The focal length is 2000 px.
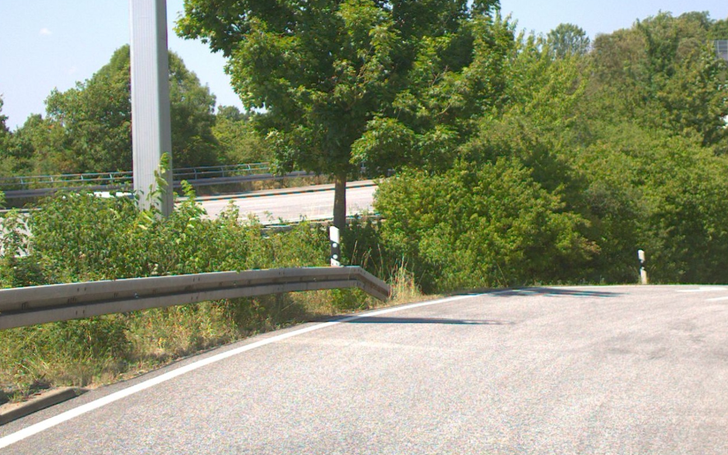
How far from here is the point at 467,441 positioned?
13008mm

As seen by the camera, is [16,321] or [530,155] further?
[530,155]

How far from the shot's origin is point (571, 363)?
1974 centimetres

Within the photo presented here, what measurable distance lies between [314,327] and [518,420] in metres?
9.42

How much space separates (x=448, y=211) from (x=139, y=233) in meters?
21.9

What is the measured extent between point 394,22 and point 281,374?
645 inches

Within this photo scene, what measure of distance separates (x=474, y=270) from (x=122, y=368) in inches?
948

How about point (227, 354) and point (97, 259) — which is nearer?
point (227, 354)

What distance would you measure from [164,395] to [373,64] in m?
19.8

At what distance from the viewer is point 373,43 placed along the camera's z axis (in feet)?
107

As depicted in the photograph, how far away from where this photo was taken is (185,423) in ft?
44.7

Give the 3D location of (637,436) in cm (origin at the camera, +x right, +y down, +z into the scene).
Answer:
(185, 141, 1354)

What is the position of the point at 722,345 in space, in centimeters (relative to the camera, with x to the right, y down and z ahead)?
(413, 135, 2306)

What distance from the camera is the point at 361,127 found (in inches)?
1316

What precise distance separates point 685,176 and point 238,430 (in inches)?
1631

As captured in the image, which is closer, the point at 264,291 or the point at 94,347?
the point at 94,347

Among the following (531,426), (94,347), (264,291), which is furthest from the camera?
(264,291)

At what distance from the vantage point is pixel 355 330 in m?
23.2

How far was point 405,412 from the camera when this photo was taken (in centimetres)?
1472

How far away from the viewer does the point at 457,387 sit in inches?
657

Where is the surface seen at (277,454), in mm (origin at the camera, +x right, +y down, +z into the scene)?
(-525, 1365, 12064)

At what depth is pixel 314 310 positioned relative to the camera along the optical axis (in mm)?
25493

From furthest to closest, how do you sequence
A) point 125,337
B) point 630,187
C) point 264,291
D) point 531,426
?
point 630,187 > point 264,291 > point 125,337 > point 531,426
